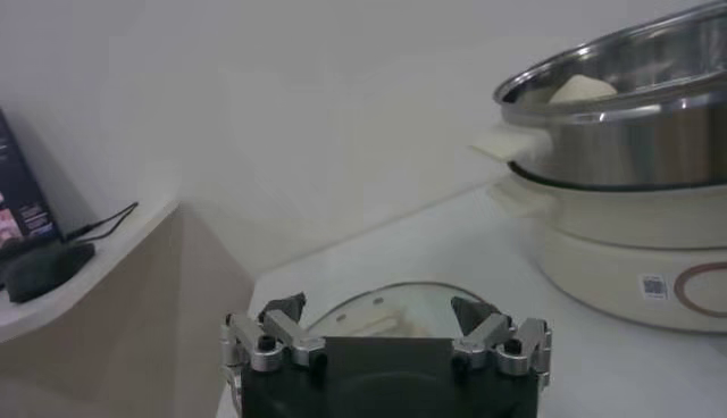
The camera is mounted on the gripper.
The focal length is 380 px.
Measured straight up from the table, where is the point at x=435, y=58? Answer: 24.7 cm
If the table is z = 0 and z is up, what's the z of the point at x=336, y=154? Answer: 15.6 cm
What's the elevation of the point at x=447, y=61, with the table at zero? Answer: 23.6 cm
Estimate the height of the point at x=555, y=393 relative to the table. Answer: 0.0 cm
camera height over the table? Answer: 30.9 cm
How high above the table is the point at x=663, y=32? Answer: 20.4 cm
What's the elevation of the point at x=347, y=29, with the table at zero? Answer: 33.8 cm
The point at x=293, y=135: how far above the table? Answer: 21.6 cm
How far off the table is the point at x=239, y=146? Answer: 23.3 cm
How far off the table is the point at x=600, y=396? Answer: 0.0 cm
